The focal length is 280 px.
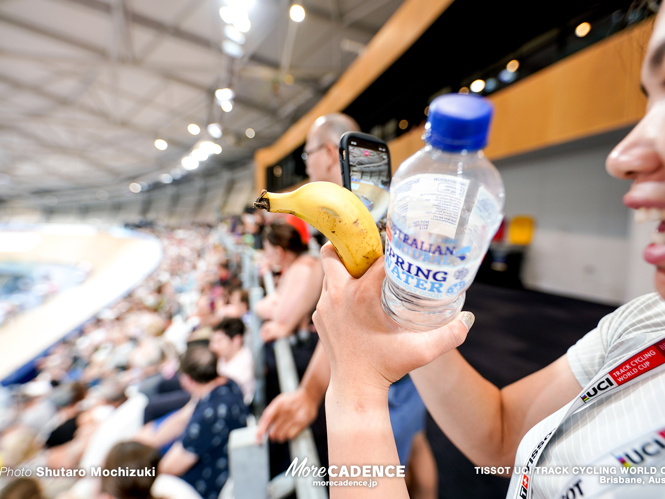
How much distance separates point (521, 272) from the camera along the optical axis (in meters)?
5.19

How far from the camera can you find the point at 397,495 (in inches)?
16.8

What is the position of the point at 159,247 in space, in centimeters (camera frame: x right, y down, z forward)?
(-763, -10, 1279)

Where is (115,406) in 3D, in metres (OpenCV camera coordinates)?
(-2.33, 1.69, 3.13)

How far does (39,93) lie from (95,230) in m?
7.36

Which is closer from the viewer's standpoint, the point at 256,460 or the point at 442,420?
the point at 442,420

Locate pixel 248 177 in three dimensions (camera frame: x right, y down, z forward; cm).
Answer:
(-534, -459, 1822)

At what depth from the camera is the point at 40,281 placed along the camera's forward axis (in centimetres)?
1467

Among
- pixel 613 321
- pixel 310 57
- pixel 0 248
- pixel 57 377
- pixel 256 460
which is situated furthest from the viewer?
pixel 0 248

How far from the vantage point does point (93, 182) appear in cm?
2517

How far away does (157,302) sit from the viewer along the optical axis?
258 inches

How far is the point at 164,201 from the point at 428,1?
27.3m

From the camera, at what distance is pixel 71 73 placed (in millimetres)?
10003

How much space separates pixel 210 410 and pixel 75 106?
16.6 meters

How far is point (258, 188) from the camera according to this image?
45.6ft

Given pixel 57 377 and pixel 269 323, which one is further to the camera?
pixel 57 377

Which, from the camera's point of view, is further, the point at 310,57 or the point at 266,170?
the point at 266,170

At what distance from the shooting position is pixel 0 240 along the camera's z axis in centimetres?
1660

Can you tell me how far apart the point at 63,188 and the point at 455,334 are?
120 feet

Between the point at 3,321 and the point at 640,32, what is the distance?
39.7 feet

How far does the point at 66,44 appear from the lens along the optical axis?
8429 mm

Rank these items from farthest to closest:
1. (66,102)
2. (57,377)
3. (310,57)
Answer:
(66,102)
(310,57)
(57,377)

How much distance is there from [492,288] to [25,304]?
1472 centimetres
